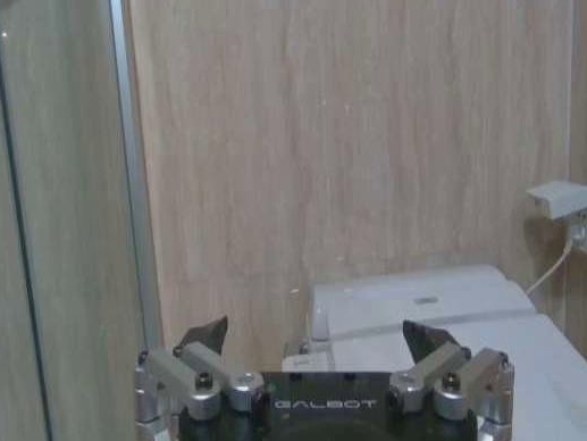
### What's the depth to the point at [561, 377]? A rough figure will do. Don't use digits.
Five hundred millimetres.

### Looking at this photo, what's the depth of the point at [133, 293]? A rough figure will do. Don't use digits.
Eight hundred sixty-five millimetres.

### In this picture, how far from the camera is the point at [82, 208]? A rough figure will do. Don't use digits.
Seven hundred seventy millimetres.

### Is it the point at [323, 337] or the point at [426, 267] that's farther from the camera?
The point at [426, 267].

### Based on this photo, what's the distance between the point at [201, 39] and the point at [119, 276]? A rough figure will do. Don't use digits.
Four hundred fifty-two millimetres.

### So is the point at [119, 276] further from the camera than 1900 millimetres, would you say? Yes or no?
No.

### the depth at the point at [201, 39]? A rough figure will do. Don't use digits.
Eight hundred fifty-two millimetres.

